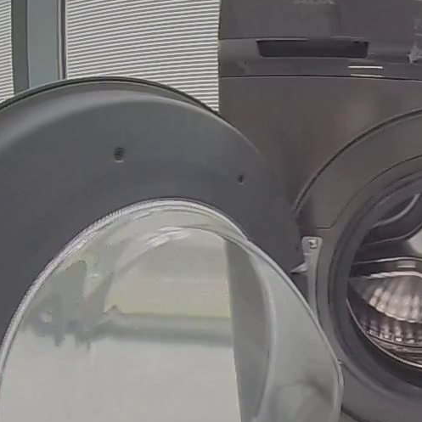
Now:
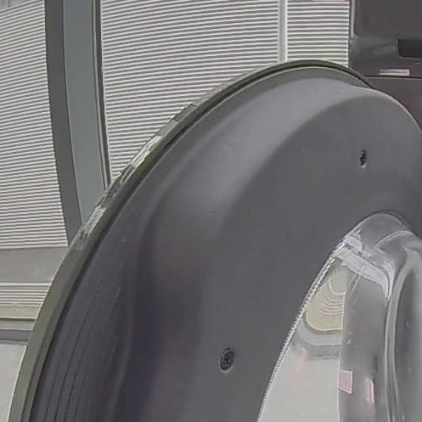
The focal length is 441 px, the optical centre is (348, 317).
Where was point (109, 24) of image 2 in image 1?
[74, 25]
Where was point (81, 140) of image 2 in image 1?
hidden
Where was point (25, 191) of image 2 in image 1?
out of view
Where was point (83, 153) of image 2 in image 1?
hidden
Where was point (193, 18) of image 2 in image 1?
[150, 19]
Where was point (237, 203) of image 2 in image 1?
out of view
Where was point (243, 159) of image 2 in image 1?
out of view
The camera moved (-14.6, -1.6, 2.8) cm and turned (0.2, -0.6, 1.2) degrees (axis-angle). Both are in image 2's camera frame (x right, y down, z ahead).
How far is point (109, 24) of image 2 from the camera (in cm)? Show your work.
Same point in image 1: (74, 25)
Lens distortion: too large to triangulate
Depth by eye ~ 102.3 cm
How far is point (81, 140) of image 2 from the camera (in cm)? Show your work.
Same point in image 1: hidden, so can't triangulate
Depth by eye ~ 105.5 cm
